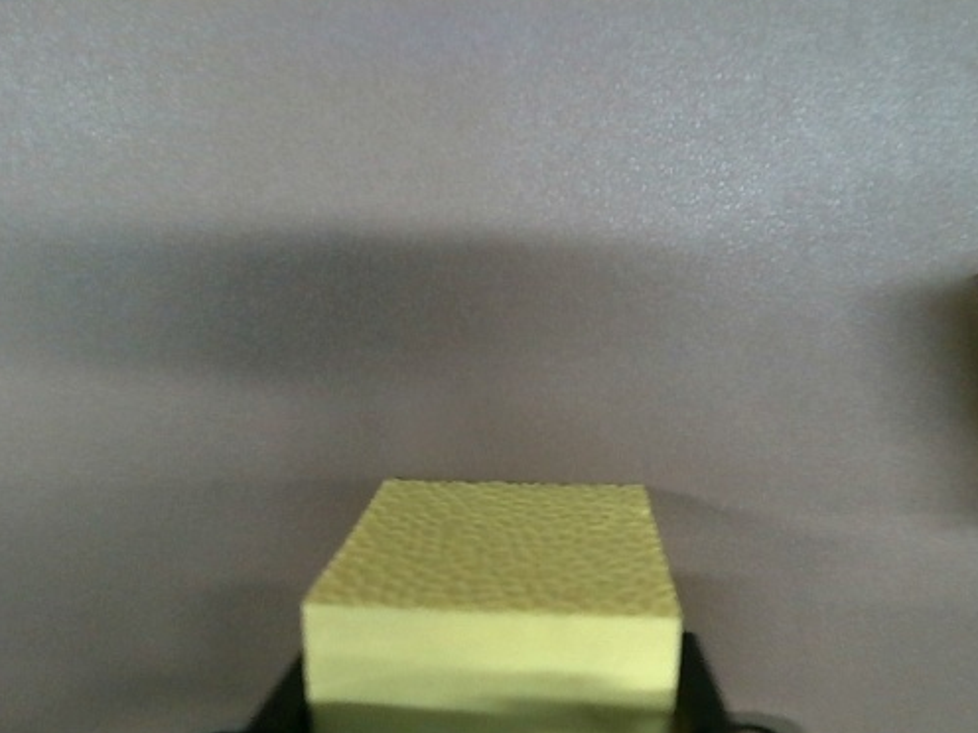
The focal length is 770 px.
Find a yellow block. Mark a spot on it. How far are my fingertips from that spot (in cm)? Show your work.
Where the fingertips would meet: at (504, 661), depth ≈ 16.4 cm
Yellow block: at (495, 621), depth ≈ 11.7 cm
Ahead = object depth - fingertip depth = 11.7 - 16.4 = -4.7 cm
Right of the fingertips ≈ 0.2 cm
Down from the fingertips ≈ -2.3 cm
Distance = √(ahead² + right² + down²) = √((-4.7)² + 0.2² + (-2.3)²) = 5.2 cm
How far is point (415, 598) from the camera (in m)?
0.121
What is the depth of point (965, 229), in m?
0.159
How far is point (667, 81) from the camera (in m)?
0.155
